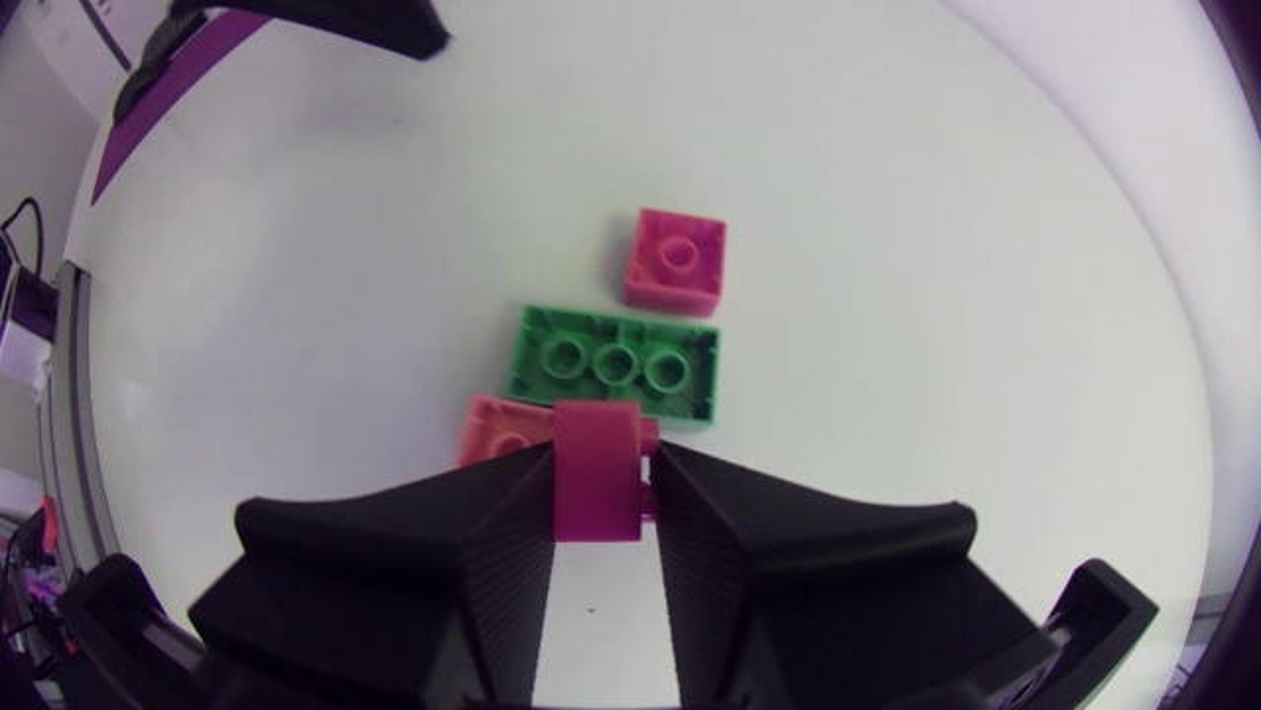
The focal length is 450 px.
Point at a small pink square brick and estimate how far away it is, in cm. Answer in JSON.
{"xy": [680, 239], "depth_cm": 15.3}
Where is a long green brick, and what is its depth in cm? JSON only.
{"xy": [588, 355], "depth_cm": 14.1}
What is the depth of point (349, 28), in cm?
8.1
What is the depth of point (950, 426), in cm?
14.8
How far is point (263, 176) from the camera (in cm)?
19.7
